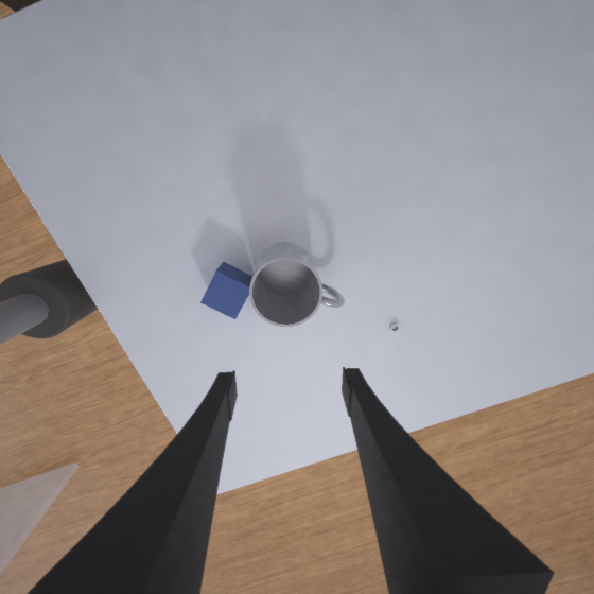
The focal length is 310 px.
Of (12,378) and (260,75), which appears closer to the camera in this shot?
(260,75)

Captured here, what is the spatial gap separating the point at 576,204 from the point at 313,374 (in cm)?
42.8

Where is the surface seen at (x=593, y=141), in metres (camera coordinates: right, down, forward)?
(0.370, -0.194, 0.386)

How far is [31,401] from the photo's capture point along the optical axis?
1.500 m

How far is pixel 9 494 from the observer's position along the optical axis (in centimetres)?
157.4

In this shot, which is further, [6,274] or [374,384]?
[6,274]

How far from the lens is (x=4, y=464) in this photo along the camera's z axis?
1613mm

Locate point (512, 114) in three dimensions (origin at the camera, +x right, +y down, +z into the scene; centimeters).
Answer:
(25.9, -22.0, 37.1)

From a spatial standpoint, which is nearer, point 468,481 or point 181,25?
point 181,25

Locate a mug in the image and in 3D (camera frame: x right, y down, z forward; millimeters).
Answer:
[289, 286], at (-11, -14, 423)

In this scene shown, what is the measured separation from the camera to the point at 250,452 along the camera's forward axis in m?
0.519

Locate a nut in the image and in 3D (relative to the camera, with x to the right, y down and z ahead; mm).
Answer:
(396,329), at (145, 47, 453)

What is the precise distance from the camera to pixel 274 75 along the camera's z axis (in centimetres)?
34.6

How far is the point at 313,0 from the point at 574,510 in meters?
2.895

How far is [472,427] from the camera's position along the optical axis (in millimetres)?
1689

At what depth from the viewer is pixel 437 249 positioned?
421mm

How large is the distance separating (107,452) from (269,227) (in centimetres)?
179.7

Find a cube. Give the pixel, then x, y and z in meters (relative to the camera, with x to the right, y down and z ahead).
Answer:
(227, 291), at (-0.084, -0.007, 0.376)

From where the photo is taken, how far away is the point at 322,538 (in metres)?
1.915

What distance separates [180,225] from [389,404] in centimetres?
41.4
